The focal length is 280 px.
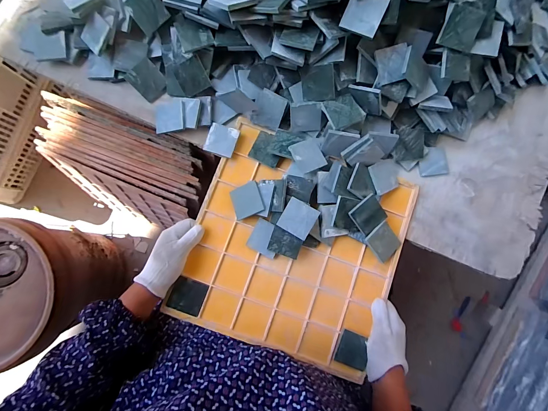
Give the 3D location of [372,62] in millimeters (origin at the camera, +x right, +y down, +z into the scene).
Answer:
(146, -213, 410)

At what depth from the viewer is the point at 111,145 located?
1.963 feet

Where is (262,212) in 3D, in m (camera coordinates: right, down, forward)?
(-0.018, 0.010, 0.427)

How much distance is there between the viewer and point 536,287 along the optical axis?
88.3 centimetres

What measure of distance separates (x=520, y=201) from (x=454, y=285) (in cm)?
57.4

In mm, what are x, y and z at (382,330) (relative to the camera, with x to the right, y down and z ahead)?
(156, 180, 396)

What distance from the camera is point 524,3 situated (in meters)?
0.398

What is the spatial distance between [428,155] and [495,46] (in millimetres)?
170

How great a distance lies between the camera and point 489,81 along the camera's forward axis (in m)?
0.439

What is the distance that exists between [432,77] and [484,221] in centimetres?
25.3

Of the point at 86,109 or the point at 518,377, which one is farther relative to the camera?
the point at 518,377

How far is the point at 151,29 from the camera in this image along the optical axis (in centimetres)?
42.8

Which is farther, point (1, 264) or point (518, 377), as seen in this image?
point (518, 377)

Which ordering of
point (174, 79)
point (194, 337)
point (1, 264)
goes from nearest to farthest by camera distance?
1. point (194, 337)
2. point (174, 79)
3. point (1, 264)

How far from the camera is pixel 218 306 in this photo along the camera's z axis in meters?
0.428

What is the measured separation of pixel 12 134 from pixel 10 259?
399mm

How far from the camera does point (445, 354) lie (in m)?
0.906

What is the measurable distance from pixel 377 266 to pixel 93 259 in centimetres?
68.8

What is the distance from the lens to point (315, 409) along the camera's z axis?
10.11 inches

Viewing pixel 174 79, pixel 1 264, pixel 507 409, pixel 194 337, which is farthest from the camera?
pixel 507 409

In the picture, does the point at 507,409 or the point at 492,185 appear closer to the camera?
the point at 492,185

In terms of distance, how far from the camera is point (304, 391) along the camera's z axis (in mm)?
280

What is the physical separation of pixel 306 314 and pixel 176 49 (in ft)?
1.527
